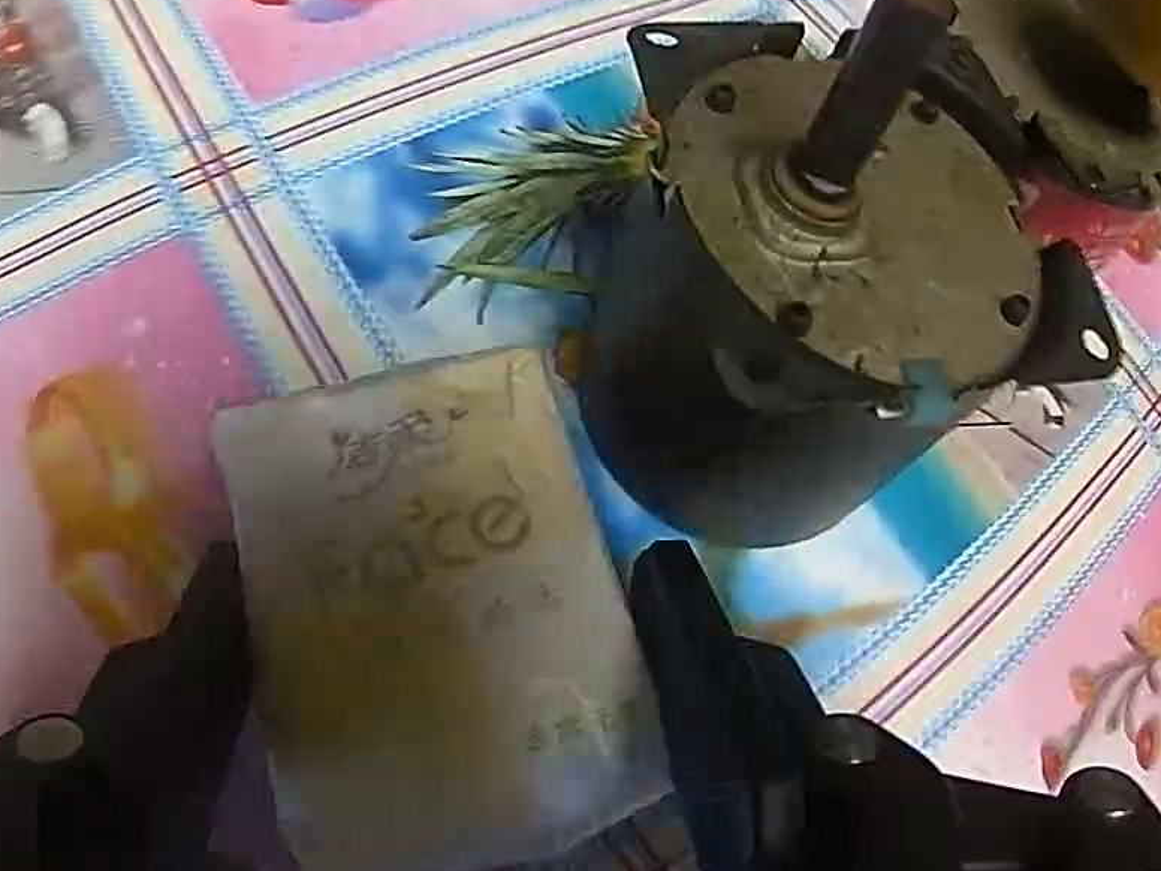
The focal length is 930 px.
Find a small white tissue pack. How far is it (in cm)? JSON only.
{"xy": [442, 617], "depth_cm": 9.7}
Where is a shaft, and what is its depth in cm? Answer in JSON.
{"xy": [870, 87], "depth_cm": 8.9}
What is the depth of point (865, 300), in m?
0.10
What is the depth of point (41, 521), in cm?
13.5
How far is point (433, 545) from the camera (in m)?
0.10
